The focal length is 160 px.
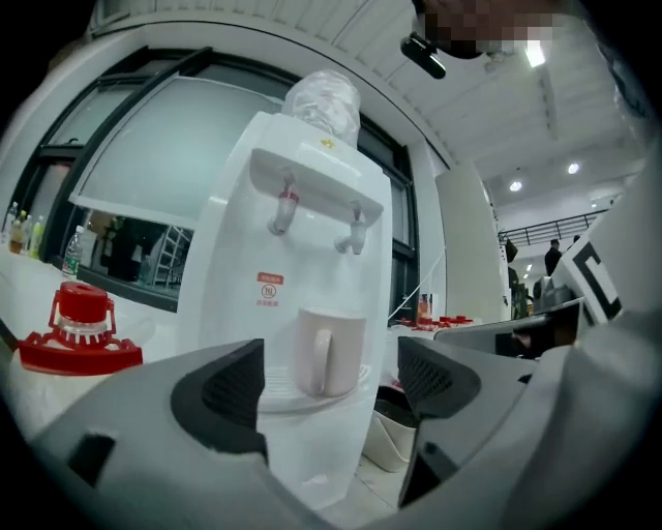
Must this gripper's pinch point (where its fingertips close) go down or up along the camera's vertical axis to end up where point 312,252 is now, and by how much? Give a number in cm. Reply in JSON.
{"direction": "up", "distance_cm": 7.3}

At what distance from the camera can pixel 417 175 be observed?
4.893ft

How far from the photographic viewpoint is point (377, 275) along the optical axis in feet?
0.865

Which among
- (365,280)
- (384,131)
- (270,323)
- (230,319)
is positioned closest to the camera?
(230,319)

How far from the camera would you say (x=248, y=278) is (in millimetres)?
185

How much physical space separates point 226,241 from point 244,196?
2.72 inches

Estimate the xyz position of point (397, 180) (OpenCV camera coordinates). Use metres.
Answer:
(0.706, -0.893, 1.464)

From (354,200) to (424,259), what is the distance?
51.04 inches

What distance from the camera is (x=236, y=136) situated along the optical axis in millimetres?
709

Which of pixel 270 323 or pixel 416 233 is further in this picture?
pixel 416 233

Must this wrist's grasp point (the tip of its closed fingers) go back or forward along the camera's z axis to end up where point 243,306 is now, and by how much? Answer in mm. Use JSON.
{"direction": "forward", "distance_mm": 67}

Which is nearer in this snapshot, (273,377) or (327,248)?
(273,377)

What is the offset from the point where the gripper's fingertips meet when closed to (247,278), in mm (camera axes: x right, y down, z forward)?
(-113, -36, 75)

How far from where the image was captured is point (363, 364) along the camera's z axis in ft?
0.743

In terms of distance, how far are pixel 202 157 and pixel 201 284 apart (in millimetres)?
959

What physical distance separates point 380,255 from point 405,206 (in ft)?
4.991

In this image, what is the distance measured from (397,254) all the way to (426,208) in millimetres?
577

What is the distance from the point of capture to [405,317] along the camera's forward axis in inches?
36.62

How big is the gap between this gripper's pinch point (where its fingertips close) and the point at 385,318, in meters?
0.171

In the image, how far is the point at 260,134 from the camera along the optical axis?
0.175 m

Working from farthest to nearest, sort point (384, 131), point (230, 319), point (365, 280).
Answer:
point (384, 131), point (365, 280), point (230, 319)

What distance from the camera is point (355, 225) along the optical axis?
221 millimetres

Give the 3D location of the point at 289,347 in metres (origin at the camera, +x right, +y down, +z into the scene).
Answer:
(-0.058, 0.114, 0.197)

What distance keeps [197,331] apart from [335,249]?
217mm

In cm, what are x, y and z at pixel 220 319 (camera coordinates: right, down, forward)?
(-12.9, 6.4, 15.6)

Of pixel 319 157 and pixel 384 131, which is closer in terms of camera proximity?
pixel 319 157

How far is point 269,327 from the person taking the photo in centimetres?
18.9
